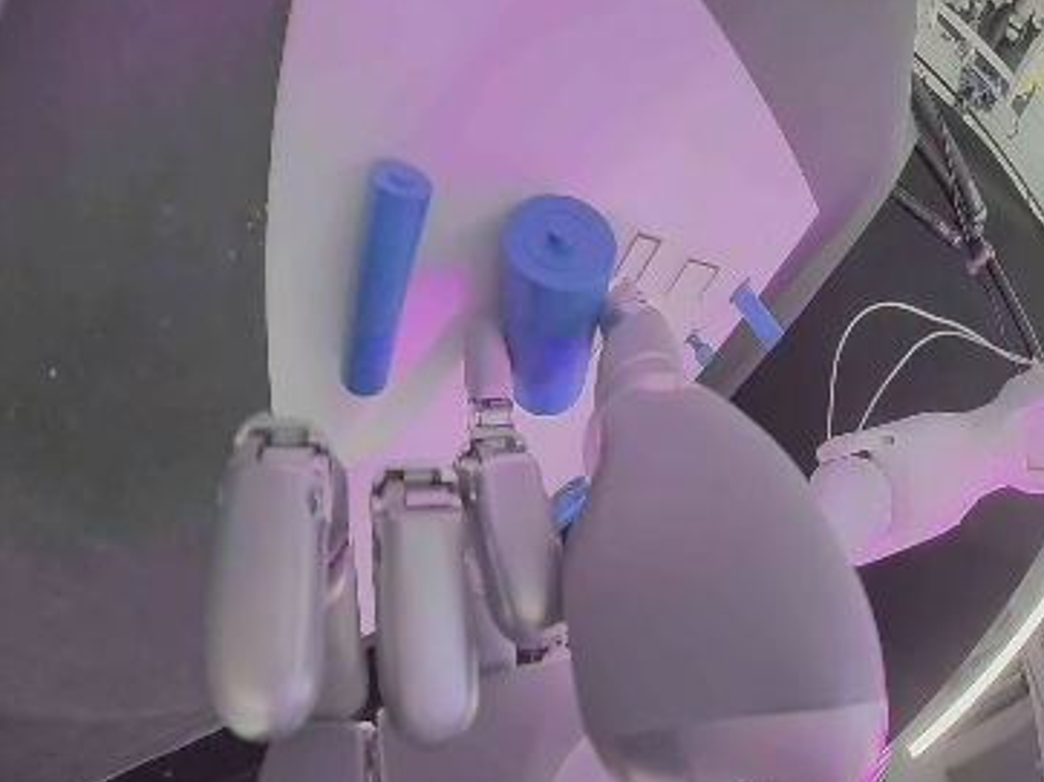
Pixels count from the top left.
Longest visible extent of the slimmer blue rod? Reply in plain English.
It comes to about 4.8 cm.

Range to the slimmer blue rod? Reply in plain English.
It's about 7.6 cm away.

